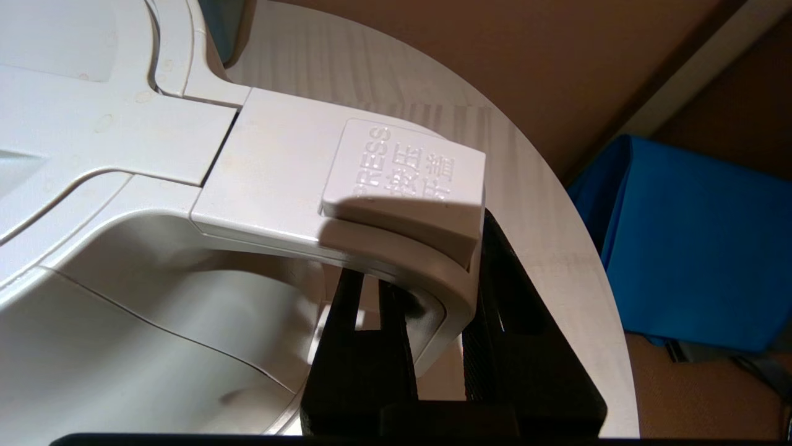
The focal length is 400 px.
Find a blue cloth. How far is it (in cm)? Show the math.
Position in the image: (685, 214)
Edge pixels: (666, 337), (695, 154)
Apparent size = √((695 - 666)² + (337 - 154)²) = 185 px
True size ≈ 22.1 cm
Distance = focal length · true size / apparent size = 400 · 22.1 / 185 = 47.8 cm
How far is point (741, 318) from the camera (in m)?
0.481
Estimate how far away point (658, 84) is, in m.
0.472
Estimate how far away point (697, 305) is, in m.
0.474
